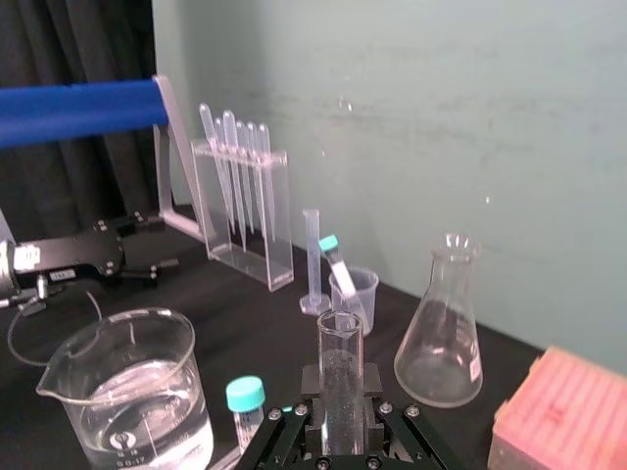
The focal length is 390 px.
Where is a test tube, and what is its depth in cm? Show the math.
Position in the image: (340, 337)
Edge pixels: (319, 383), (362, 382)
Size in the image = √((362 - 319)² + (383 - 382)²) = 43 px
Physical size ≈ 1.7 cm
Depth = focal length · physical size / size in the image = 390 · 1.7 / 43 = 15.4 cm
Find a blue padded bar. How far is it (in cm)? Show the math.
Position in the image: (37, 115)
Edge pixels: (80, 85), (84, 135)
Size in the image = √((84 - 80)² + (135 - 85)²) = 50 px
Physical size ≈ 7.1 cm
Depth = focal length · physical size / size in the image = 390 · 7.1 / 50 = 55.4 cm
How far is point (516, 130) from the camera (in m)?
0.621
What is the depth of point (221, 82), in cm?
114.9
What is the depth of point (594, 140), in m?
0.553
